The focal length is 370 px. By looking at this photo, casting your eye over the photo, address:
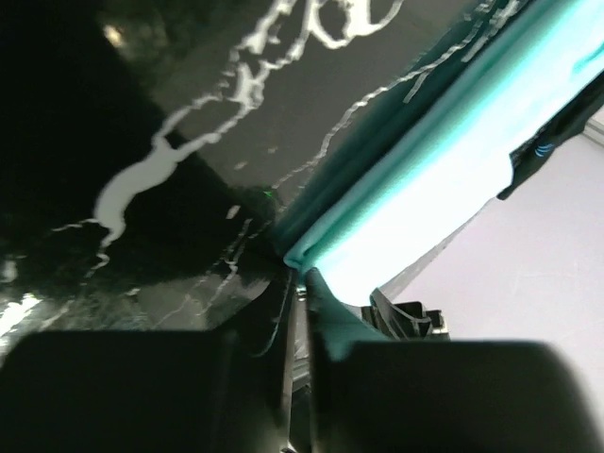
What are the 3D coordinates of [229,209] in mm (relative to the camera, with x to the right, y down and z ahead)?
(-18, -5, 91)

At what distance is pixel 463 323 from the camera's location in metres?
0.740

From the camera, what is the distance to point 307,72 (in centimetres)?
7.6

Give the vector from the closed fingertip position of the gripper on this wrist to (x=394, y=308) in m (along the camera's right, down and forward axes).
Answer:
(0.090, 0.056, 0.205)

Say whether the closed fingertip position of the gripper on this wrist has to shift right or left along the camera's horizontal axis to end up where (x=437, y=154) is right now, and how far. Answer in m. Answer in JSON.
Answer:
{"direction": "right", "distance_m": 0.053}

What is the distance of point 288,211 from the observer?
0.115 metres

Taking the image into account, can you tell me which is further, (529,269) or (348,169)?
(529,269)

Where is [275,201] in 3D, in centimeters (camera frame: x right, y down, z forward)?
(-0.8, -0.8, 10.5)

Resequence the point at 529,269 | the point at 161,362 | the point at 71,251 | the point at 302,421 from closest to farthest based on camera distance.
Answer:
1. the point at 161,362
2. the point at 71,251
3. the point at 302,421
4. the point at 529,269

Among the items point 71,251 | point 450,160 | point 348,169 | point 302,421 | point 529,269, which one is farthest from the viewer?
point 529,269

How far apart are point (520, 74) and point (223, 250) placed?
127 mm

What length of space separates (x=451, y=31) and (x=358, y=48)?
0.045m

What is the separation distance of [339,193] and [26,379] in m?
0.113

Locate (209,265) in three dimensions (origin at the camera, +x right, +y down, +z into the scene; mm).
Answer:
(-26, 10, 103)

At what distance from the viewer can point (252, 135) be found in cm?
7.8

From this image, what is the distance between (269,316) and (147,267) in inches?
1.23

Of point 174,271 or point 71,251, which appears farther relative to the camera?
point 174,271

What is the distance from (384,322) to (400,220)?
0.592ft

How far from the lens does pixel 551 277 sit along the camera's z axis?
719mm

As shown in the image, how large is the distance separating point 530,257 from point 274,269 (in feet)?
2.495

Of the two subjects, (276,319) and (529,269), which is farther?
(529,269)

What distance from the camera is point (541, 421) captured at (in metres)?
0.030

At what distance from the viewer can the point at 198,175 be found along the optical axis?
2.92 inches

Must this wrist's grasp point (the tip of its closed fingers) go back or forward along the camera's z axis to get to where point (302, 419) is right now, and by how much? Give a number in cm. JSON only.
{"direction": "forward", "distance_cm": 32.2}

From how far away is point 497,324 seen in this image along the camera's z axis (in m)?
0.724

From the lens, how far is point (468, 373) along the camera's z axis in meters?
0.032

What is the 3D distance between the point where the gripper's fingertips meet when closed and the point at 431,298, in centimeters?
68.5
